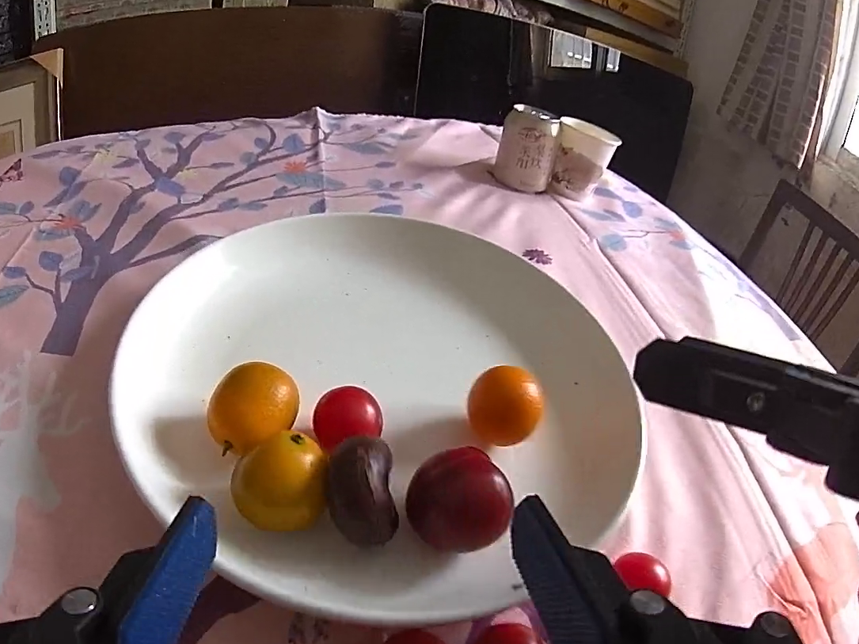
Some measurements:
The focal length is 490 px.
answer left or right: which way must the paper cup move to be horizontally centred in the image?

left

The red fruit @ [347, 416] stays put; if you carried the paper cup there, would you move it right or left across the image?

left

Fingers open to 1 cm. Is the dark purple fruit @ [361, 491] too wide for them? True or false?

true

